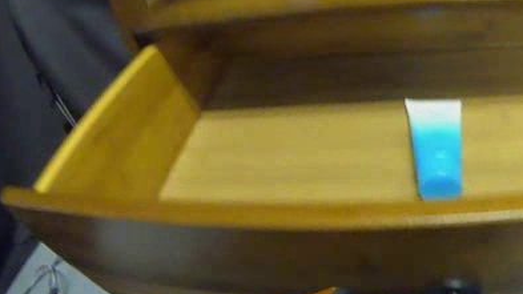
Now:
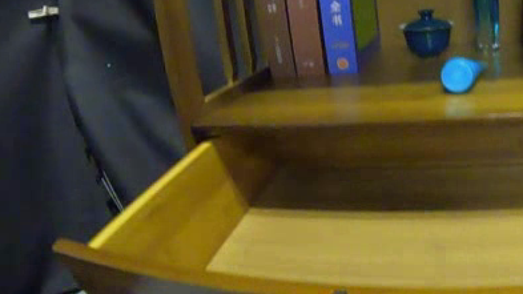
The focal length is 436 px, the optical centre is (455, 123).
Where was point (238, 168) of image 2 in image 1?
[187, 69]
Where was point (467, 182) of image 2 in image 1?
[432, 71]
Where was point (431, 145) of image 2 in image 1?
[392, 33]
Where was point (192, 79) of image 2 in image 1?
out of view
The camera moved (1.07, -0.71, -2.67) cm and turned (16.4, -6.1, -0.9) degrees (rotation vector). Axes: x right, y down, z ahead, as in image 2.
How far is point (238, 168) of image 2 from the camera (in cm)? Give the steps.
Match in image 1: (187, 69)
Lens distortion: too large to triangulate
Depth by eye: about 43.1 cm
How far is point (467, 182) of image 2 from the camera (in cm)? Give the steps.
Match in image 1: (432, 71)
Lens distortion: too large to triangulate
Depth by eye: about 48.4 cm
